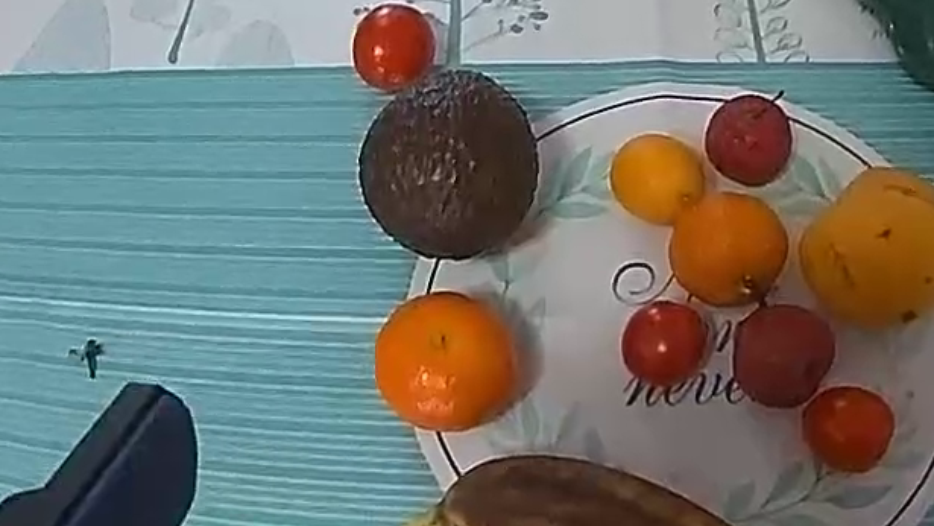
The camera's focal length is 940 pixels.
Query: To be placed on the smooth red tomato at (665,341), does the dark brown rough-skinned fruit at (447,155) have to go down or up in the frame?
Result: down
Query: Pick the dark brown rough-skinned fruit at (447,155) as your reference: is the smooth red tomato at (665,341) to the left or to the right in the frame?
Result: right
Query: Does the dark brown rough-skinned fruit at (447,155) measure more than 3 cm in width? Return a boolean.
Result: true
